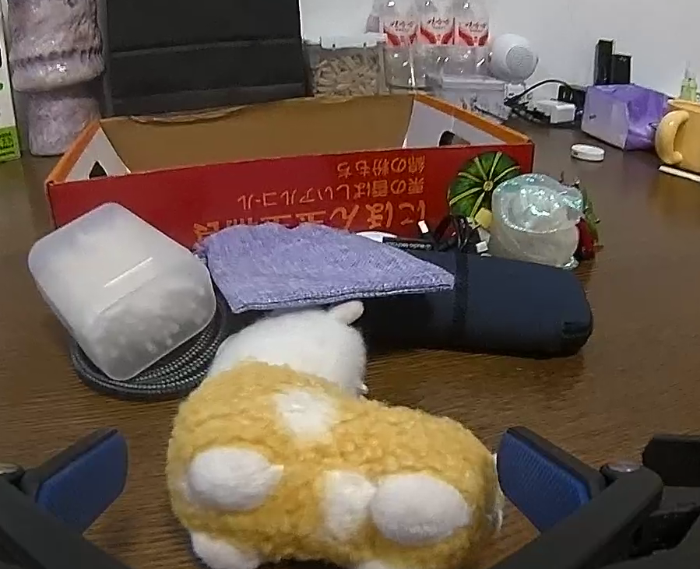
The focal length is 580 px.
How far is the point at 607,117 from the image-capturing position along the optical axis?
0.726m

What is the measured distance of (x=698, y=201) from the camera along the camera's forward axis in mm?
529

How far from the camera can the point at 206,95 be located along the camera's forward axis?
73.0 cm

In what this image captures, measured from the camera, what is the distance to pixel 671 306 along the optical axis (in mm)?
333

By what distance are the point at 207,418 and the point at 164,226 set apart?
0.219 meters

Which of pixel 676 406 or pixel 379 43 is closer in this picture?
pixel 676 406

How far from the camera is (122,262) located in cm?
25.4

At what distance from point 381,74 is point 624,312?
1.857 ft

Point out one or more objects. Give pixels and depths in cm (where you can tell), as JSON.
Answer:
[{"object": "frosted plastic box", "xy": [118, 287], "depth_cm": 24.3}, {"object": "open red cardboard box", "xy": [285, 172], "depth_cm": 35.6}, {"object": "yellow mug", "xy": [696, 143], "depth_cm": 61.6}, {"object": "dark blue pouch", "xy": [490, 305], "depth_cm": 28.5}, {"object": "crumpled clear wrapper", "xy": [534, 226]}, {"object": "purple cloth", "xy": [318, 265], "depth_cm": 27.5}]

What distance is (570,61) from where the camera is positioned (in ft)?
3.125

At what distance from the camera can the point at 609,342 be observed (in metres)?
0.297

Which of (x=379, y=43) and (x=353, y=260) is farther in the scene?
(x=379, y=43)

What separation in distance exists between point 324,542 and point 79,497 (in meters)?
0.070

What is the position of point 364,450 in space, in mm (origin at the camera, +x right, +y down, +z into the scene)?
(4, 45, 153)

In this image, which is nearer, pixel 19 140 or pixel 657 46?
pixel 19 140

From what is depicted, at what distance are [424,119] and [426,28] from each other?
1.123 ft

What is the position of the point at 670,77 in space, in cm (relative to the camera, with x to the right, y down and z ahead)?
(66.6, -42.3, 101.2)

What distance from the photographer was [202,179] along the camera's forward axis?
0.343 m
